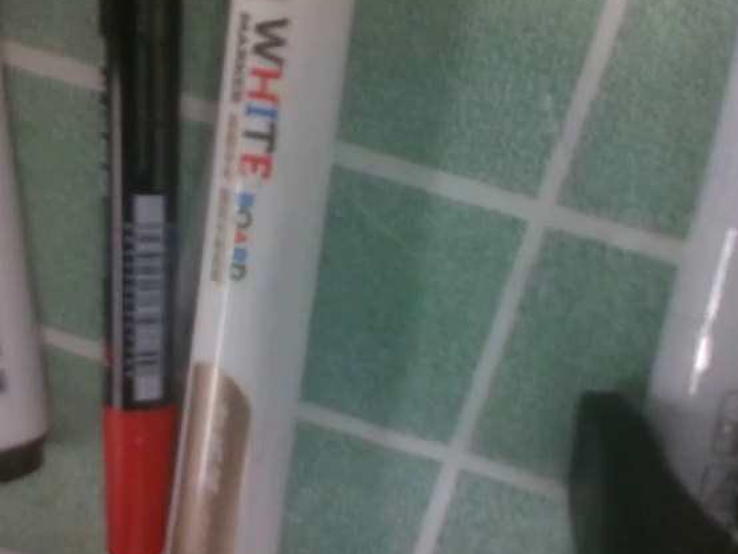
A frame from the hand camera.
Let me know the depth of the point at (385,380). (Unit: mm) Looks like 128 mm.
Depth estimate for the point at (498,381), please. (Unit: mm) About 126 mm.
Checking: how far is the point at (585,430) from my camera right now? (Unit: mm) I'd say 104 mm.
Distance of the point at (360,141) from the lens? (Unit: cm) It's about 12.1 cm away.
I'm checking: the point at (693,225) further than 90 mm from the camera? yes
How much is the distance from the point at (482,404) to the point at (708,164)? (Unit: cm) That's roughly 4.9 cm.
